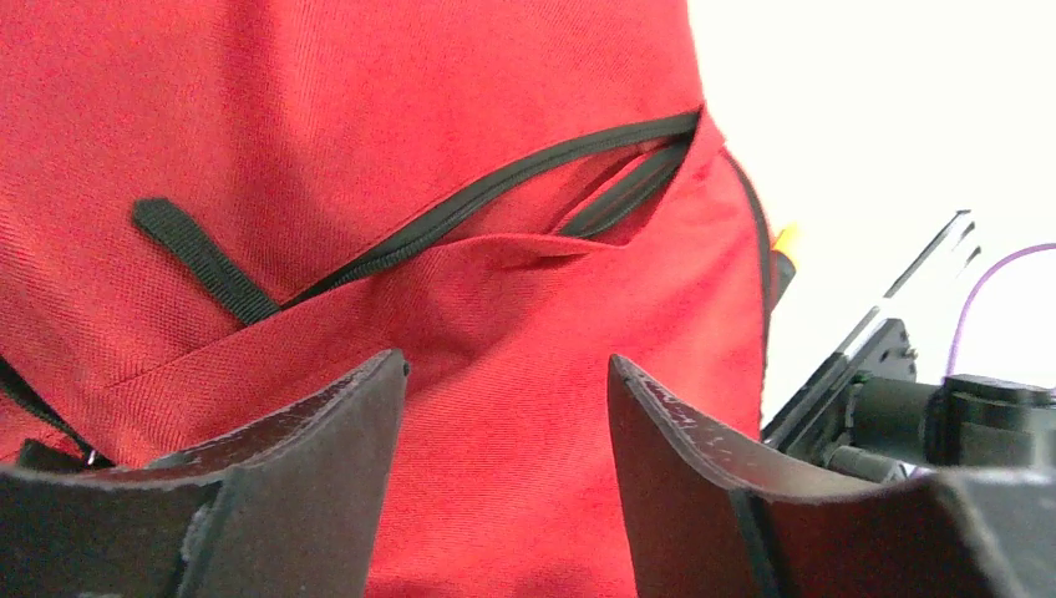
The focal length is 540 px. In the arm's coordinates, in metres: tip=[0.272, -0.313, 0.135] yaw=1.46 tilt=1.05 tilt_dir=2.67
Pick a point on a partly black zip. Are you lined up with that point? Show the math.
Partly black zip: at (416, 237)
Spot straight below the gripper: (429, 357)
Gap right in the picture ~ -0.010 m
Gap up in the picture ~ 0.042 m
Picture right, in the arm's axes = (cos(yaw), sin(yaw)) = (cos(1.46), sin(1.46)) = (0.111, 0.994)
Picture up, in the arm's axes = (-sin(yaw), cos(yaw)) = (-0.994, 0.111)
Move = gap right * picture right + gap up * picture up = -0.010 * (0.111, 0.994) + 0.042 * (-0.994, 0.111) = (-0.043, -0.005) m
Goal = tip + move = (0.272, -0.313) + (-0.043, -0.005) = (0.229, -0.318) m
Length of the move = sqrt((-0.043)**2 + (-0.005)**2) = 0.043 m
Lined up (within 0.02 m)? 0.043 >= 0.02, so no
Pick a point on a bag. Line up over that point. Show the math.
Bag: at (320, 181)
Spot straight below the gripper: (429, 357)
Gap right in the picture ~ -0.042 m
Gap up in the picture ~ 0.058 m
Picture right, in the arm's axes = (cos(yaw), sin(yaw)) = (cos(1.46), sin(1.46)) = (0.111, 0.994)
Picture up, in the arm's axes = (-sin(yaw), cos(yaw)) = (-0.994, 0.111)
Move = gap right * picture right + gap up * picture up = -0.042 * (0.111, 0.994) + 0.058 * (-0.994, 0.111) = (-0.062, -0.035) m
Goal = tip + move = (0.272, -0.313) + (-0.062, -0.035) = (0.210, -0.348) m
Length of the move = sqrt((-0.062)**2 + (-0.035)**2) = 0.071 m
Lined up already (within 0.02 m)? 0.071 >= 0.02, so no
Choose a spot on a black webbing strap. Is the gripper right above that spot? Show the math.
Black webbing strap: at (163, 221)
Spot straight below the gripper: (429, 357)
Gap right in the picture ~ -0.084 m
Gap up in the picture ~ 0.042 m
Picture right, in the arm's axes = (cos(yaw), sin(yaw)) = (cos(1.46), sin(1.46)) = (0.111, 0.994)
Picture up, in the arm's axes = (-sin(yaw), cos(yaw)) = (-0.994, 0.111)
Move = gap right * picture right + gap up * picture up = -0.084 * (0.111, 0.994) + 0.042 * (-0.994, 0.111) = (-0.051, -0.079) m
Goal = tip + move = (0.272, -0.313) + (-0.051, -0.079) = (0.221, -0.392) m
Length of the move = sqrt((-0.051)**2 + (-0.079)**2) = 0.094 m
Lined up (within 0.02 m)? 0.094 >= 0.02, so no
